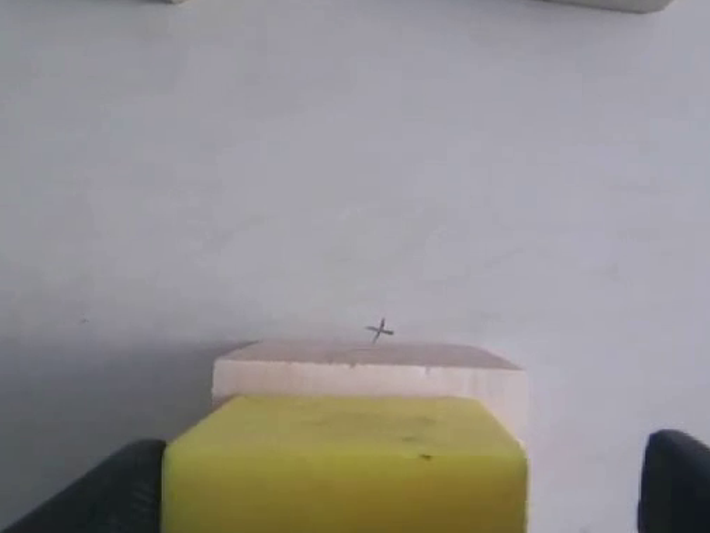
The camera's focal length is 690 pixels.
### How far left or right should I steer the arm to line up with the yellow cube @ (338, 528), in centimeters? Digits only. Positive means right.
-1.1

